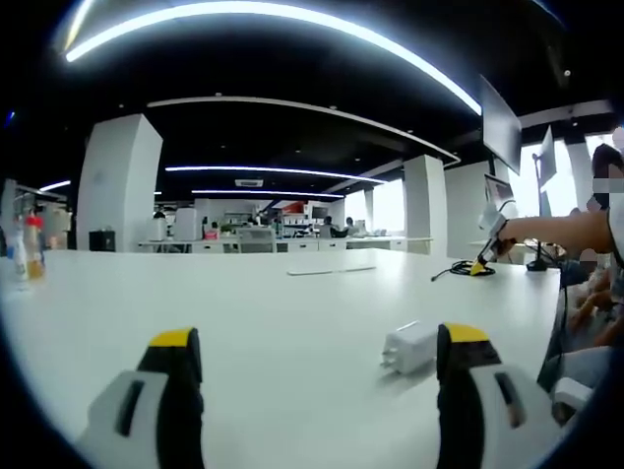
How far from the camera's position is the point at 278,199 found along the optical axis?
5.897 metres

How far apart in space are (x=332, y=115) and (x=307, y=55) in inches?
53.82

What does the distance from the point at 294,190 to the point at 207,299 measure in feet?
19.227

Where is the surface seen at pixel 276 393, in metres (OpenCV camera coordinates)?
(-0.029, 0.127, 0.128)

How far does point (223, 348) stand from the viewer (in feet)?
0.625

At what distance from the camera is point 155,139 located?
250.8 centimetres

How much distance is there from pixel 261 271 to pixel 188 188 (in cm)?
622.3

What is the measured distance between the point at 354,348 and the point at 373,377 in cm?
5.6

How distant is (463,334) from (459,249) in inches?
212.41

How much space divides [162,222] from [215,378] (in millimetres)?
2783

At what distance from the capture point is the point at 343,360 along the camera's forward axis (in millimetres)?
178

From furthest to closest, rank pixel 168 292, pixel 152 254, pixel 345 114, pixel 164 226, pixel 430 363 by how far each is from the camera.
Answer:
pixel 345 114 → pixel 164 226 → pixel 152 254 → pixel 168 292 → pixel 430 363

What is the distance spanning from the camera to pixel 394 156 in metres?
4.531

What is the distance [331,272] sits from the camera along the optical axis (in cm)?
62.4

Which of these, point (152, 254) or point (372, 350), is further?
point (152, 254)

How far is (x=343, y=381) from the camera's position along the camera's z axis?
0.471 feet

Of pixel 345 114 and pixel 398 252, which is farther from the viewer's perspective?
pixel 345 114

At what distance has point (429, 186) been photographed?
4113mm

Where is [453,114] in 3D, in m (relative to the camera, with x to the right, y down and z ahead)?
(2.425, -2.064, 2.497)

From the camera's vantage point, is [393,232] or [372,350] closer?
[372,350]

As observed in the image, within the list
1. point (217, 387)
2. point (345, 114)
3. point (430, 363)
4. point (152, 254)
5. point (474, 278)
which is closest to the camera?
point (217, 387)

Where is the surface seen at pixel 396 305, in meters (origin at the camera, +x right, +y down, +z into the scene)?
(0.143, 0.122, 0.318)

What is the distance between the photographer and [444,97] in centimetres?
213.2
